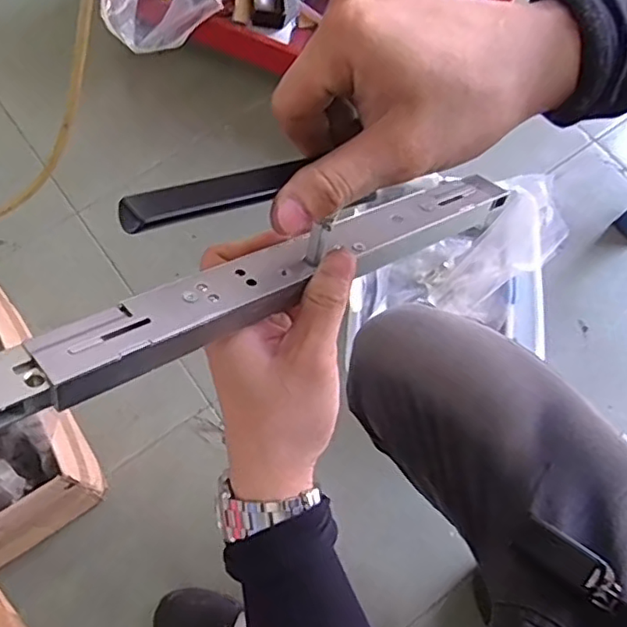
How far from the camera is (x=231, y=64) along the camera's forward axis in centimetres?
106.0

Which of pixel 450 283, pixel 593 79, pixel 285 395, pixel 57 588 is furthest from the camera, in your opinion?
pixel 450 283

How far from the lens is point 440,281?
97.0 cm

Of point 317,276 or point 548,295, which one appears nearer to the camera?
point 317,276

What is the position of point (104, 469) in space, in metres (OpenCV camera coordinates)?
(-0.314, 0.234, 0.877)

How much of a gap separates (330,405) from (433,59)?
162 millimetres

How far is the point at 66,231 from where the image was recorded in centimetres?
99.2

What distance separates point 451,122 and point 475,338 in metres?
0.409

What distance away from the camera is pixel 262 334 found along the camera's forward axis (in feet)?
1.032

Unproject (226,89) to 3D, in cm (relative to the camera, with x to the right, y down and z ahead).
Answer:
(-15.8, -40.1, 109.1)

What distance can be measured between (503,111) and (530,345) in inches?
29.50

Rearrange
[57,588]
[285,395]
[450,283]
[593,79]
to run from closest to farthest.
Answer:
1. [593,79]
2. [285,395]
3. [57,588]
4. [450,283]

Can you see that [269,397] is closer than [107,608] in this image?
Yes

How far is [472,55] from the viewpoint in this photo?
0.819ft

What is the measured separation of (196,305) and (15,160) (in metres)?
0.922

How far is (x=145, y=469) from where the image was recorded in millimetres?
889

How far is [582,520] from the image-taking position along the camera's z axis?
1.711 feet

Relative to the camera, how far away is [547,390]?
0.595 metres

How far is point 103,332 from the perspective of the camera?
0.256 m

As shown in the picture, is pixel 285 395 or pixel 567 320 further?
pixel 567 320

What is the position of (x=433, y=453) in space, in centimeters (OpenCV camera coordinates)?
(11.3, 13.5, 59.4)

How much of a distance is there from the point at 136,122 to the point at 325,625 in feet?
3.330

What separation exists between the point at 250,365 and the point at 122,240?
0.779 m
